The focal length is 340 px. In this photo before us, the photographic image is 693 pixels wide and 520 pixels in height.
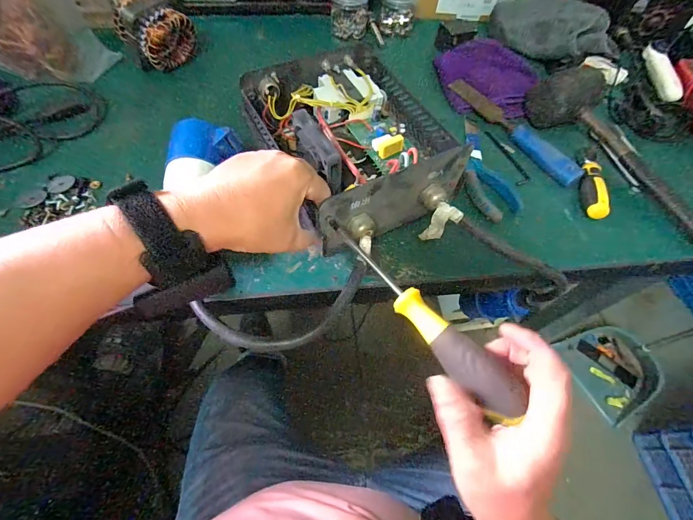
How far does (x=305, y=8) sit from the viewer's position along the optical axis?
0.634 m

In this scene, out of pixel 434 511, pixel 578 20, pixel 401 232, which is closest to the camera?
pixel 434 511

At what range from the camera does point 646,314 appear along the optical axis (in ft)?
4.385

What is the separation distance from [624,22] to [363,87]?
53.7 cm

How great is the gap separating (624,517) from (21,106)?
1.740 m

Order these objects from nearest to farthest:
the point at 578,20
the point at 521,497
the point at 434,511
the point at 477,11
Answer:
the point at 521,497, the point at 434,511, the point at 578,20, the point at 477,11

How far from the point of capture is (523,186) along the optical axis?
1.449ft

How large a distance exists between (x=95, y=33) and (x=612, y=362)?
1.623 metres

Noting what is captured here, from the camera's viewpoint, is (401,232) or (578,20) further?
(578,20)

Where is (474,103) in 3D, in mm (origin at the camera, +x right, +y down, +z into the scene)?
(194, -237, 510)

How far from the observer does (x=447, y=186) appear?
375mm

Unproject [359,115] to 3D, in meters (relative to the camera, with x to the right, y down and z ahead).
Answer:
(0.015, -0.167, 0.390)

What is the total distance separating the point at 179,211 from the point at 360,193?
0.157 m

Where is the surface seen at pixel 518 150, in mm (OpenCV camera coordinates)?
(237, -151, 467)

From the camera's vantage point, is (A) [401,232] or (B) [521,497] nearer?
(B) [521,497]

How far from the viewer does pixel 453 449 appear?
211 millimetres

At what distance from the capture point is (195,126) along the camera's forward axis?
374 millimetres

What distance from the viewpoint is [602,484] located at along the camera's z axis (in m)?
1.107

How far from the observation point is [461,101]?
1.653ft

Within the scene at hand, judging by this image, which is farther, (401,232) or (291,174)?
(401,232)

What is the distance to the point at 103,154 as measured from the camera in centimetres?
43.5

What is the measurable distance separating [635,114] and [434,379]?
1.884 feet

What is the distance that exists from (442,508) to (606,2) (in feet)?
2.711
